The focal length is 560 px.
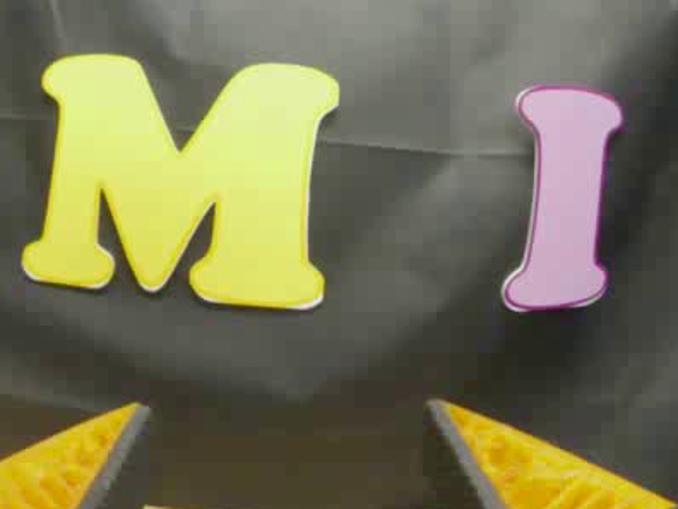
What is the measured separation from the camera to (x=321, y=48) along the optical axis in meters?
0.601

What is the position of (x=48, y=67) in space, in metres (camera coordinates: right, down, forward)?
(-0.349, -0.248, 0.563)

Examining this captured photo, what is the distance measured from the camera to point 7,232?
1.925ft

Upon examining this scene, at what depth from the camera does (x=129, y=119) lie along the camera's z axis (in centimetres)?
57.3

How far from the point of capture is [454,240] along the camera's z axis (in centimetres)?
64.3

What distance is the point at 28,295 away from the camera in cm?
58.5

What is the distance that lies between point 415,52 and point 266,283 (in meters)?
0.355

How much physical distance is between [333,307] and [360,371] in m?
0.093

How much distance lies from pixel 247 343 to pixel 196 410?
0.116m

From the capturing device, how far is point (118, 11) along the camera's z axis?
0.568 m

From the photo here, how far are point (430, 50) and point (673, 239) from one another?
465 mm

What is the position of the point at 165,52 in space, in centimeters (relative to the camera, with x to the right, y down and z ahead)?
(-20.2, -26.6, 58.3)

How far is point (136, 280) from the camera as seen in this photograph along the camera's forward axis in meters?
0.594

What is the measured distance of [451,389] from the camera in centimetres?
67.1

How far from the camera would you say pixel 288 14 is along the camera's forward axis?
0.590m

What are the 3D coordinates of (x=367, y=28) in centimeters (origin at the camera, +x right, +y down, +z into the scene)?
(3.8, -30.2, 60.5)

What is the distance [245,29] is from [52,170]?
11.93 inches

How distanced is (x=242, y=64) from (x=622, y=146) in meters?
0.531
